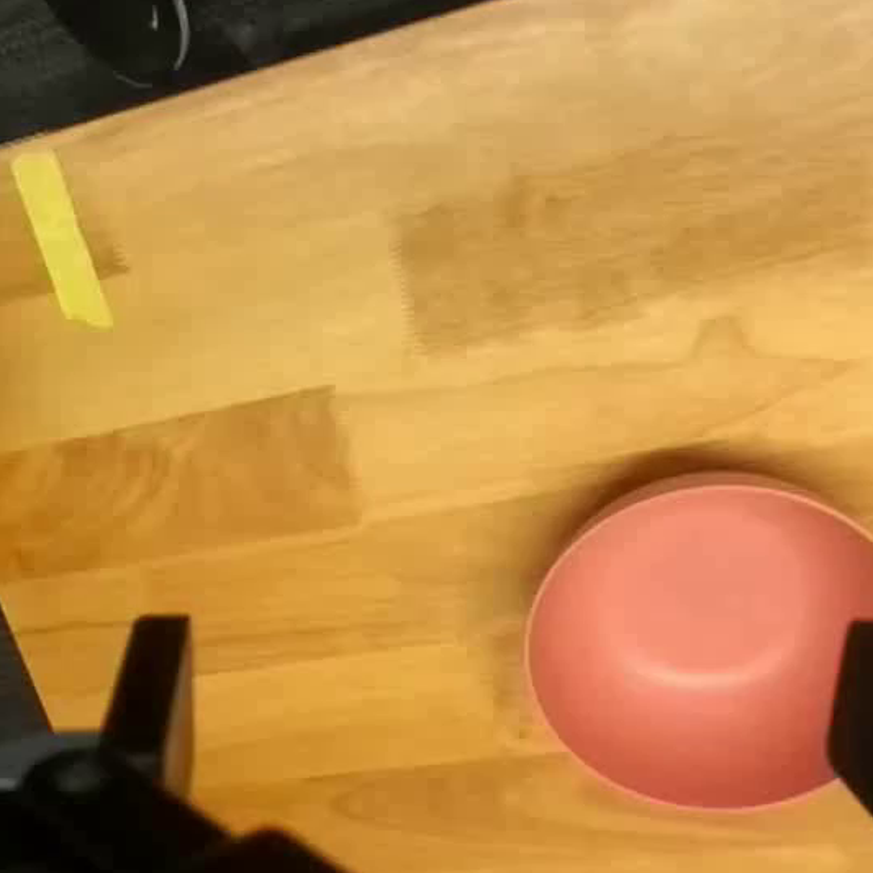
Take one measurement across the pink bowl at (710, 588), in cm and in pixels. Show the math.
Real span ≈ 16.7 cm
Opposite edges: (630, 792), (788, 487)
Span in pixels = √((788 − 630)² + (792 − 487)²) = 343 px
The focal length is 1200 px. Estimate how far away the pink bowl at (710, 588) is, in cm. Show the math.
Distance = focal length × real span ÷ span in pixels = 1200 × 16.7 ÷ 343 = 58.4 cm
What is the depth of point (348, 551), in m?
0.633
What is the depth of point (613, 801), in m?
0.663
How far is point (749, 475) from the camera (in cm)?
53.8
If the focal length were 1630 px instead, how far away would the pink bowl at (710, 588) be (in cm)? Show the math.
Distance = focal length × real span ÷ span in pixels = 1630 × 16.7 ÷ 343 = 79.4 cm
